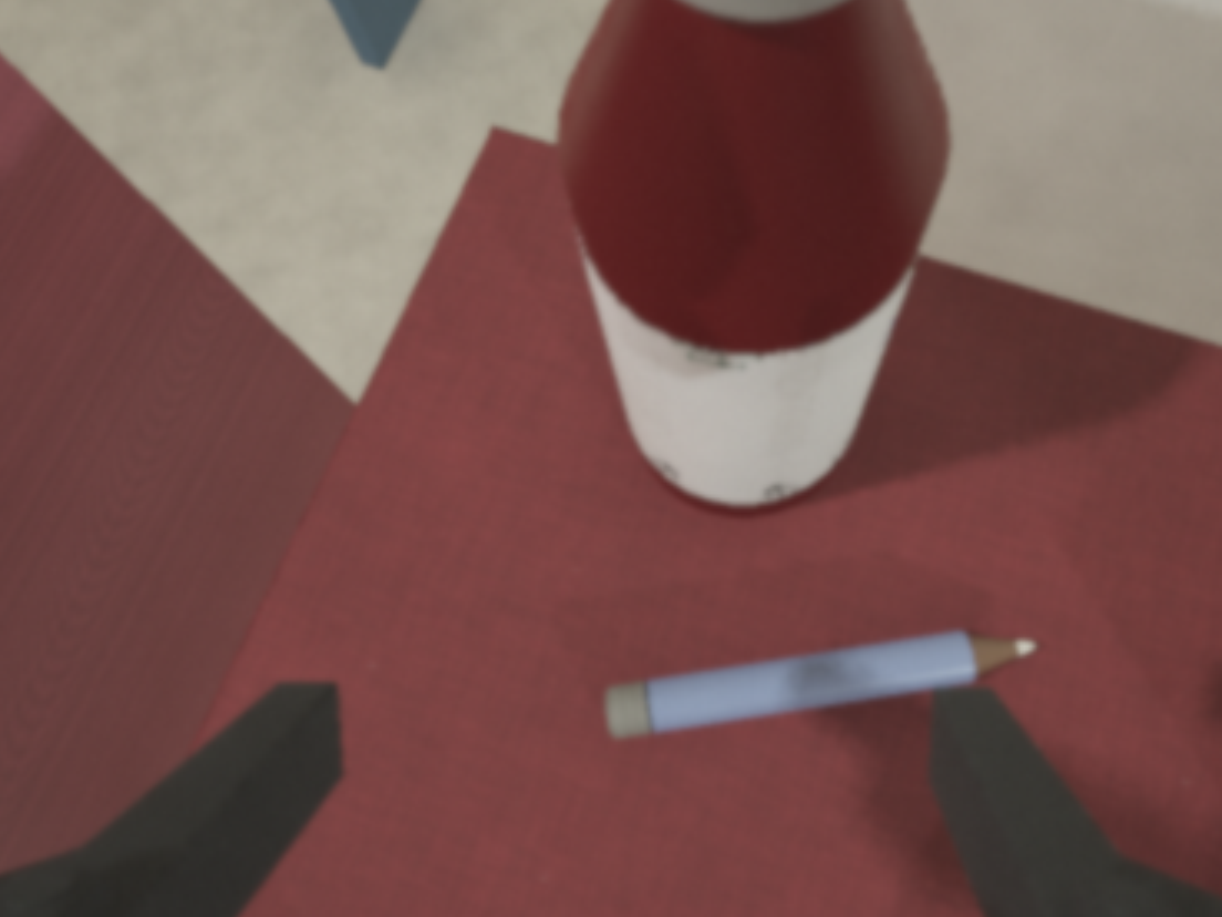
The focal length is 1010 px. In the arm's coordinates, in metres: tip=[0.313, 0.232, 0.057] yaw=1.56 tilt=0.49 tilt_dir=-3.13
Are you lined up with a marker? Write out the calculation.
Marker: pixel (801, 682)
Where the gripper would land: (679, 750)
Offset right in the image ~ 0.028 m
Offset up in the image ~ 0.014 m
Image right, in the arm's axes = (cos(yaw), sin(yaw)) = (cos(1.56), sin(1.56)) = (0.011, 1.000)
Image up, in the arm's axes = (-sin(yaw), cos(yaw)) = (-1.000, 0.011)
Move = offset right * image right + offset up * image up = 0.028 * (0.011, 1.000) + 0.014 * (-1.000, 0.011) = (-0.014, 0.028) m
New position = tip + move = (0.313, 0.232) + (-0.014, 0.028) = (0.299, 0.260) m
Length of the move = sqrt((-0.014)**2 + 0.028**2) = 0.031 m
Lined up (within 0.02 m)? 0.031 >= 0.02, so no
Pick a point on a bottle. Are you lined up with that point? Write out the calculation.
Bottle: pixel (755, 144)
Where the gripper would land: (679, 750)
Offset right in the image ~ 0.014 m
Offset up in the image ~ 0.065 m
Image right, in the arm's axes = (cos(yaw), sin(yaw)) = (cos(1.56), sin(1.56)) = (0.011, 1.000)
Image up, in the arm's axes = (-sin(yaw), cos(yaw)) = (-1.000, 0.011)
Move = offset right * image right + offset up * image up = 0.014 * (0.011, 1.000) + 0.065 * (-1.000, 0.011) = (-0.065, 0.015) m
New position = tip + move = (0.313, 0.232) + (-0.065, 0.015) = (0.248, 0.247) m
Length of the move = sqrt((-0.065)**2 + 0.015**2) = 0.067 m
Lined up (within 0.02 m)? 0.067 >= 0.02, so no
